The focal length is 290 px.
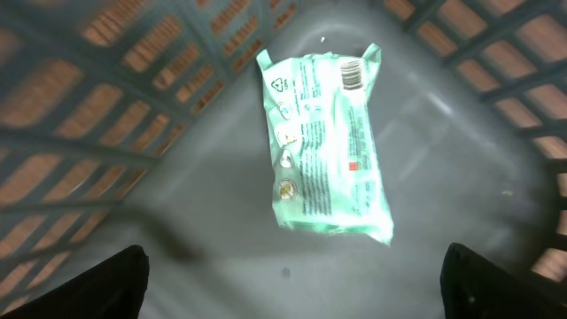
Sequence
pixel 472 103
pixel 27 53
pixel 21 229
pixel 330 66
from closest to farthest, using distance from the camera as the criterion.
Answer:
pixel 27 53 < pixel 21 229 < pixel 330 66 < pixel 472 103

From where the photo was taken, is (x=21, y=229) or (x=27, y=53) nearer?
(x=27, y=53)

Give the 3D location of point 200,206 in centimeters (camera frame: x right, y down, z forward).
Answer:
(-5.9, 3.3, 20.2)

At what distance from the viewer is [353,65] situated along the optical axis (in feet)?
0.58

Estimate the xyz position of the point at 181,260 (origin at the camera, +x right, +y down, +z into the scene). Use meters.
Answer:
(-0.073, 0.070, 0.200)

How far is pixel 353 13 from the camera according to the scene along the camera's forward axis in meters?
0.20

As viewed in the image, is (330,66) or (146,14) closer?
(146,14)

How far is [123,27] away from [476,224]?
238 millimetres

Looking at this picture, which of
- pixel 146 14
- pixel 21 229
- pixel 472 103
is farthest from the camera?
pixel 472 103

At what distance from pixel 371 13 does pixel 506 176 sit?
0.495 ft

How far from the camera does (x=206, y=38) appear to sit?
135 mm

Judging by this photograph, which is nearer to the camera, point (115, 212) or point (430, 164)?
point (115, 212)

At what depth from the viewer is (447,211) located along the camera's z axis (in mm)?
205

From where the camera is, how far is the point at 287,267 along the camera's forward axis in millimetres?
202

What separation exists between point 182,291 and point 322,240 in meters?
0.10

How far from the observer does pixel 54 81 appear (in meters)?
0.09

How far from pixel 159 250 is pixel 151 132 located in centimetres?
9.2

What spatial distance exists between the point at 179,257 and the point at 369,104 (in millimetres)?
173

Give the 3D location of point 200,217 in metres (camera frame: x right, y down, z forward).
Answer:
(-0.059, 0.040, 0.201)

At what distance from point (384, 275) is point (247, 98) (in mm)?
158

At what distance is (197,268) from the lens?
0.20 meters

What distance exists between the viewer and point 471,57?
17.5 centimetres

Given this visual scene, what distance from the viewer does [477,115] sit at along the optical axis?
20.2cm
